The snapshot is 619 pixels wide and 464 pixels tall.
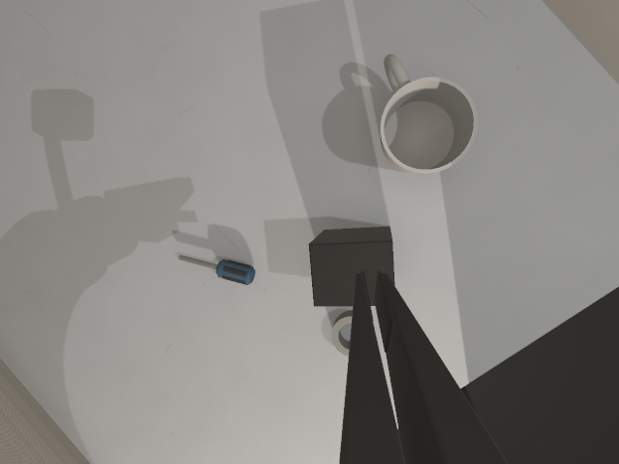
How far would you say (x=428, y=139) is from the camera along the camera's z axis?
14.52 inches

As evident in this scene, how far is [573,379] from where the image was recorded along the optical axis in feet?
4.174

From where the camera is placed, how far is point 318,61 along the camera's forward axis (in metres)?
0.382

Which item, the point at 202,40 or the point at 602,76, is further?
the point at 202,40

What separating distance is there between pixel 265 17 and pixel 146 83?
159 millimetres

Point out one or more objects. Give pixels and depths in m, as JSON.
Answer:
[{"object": "block", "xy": [349, 259], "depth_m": 0.314}, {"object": "screwdriver", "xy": [228, 269], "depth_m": 0.413}, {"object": "mug", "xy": [425, 121], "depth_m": 0.367}]

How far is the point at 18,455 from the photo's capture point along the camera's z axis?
1.546ft

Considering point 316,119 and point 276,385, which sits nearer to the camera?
point 316,119

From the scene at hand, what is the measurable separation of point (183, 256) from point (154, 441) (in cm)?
27.9

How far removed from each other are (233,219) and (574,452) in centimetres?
159.4

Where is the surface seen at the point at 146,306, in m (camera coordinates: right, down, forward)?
(-0.214, 0.098, 0.468)

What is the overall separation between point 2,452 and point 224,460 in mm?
284

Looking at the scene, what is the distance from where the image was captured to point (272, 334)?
440 millimetres

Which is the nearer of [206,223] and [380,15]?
[380,15]

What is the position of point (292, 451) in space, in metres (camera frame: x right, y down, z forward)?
(-0.022, 0.281, 0.459)

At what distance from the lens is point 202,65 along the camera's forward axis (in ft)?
1.332

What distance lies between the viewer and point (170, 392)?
1.580 ft

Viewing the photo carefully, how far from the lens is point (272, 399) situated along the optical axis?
45.3cm
